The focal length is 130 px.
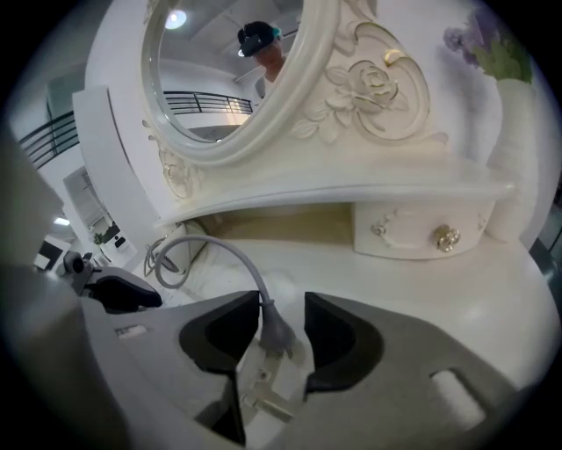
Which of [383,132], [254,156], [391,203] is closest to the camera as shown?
[391,203]

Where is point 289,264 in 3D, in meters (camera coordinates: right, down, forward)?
(0.008, 0.053, 0.173)

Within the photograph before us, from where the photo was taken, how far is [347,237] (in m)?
0.178

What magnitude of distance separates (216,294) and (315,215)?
21.1 centimetres

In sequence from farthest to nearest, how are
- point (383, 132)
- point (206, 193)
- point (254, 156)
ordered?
1. point (206, 193)
2. point (254, 156)
3. point (383, 132)

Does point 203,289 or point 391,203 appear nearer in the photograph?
point 391,203

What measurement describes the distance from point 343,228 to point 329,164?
0.348 ft

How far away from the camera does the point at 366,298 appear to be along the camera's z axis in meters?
0.105

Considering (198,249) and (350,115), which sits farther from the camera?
(198,249)

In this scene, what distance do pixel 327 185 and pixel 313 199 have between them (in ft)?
0.060

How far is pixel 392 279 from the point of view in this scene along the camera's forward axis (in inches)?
4.27

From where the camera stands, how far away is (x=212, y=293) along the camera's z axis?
0.540 ft

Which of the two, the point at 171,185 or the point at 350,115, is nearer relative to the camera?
the point at 350,115

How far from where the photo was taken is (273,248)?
21.1cm

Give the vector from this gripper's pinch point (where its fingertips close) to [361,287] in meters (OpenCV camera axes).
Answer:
(0.086, 0.011, 0.010)

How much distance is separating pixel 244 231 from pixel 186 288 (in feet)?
0.519

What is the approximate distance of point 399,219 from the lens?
3.89 inches

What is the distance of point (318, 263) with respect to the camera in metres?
0.160

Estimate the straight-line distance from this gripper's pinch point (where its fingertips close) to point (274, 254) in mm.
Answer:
93

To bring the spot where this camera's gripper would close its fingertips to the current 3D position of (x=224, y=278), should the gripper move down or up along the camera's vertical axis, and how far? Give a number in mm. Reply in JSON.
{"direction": "down", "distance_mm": 28}

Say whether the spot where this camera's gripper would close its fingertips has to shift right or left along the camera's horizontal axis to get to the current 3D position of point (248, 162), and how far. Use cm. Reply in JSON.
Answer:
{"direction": "left", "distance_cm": 6.1}

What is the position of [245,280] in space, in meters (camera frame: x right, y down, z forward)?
(-0.052, 0.077, 0.171)

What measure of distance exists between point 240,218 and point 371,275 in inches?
12.06

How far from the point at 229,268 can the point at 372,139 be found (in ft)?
0.978

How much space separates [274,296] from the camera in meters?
0.140

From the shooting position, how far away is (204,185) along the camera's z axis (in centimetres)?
32.8

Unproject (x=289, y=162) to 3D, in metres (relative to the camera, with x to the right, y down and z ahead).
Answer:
(0.010, -0.111, 0.221)
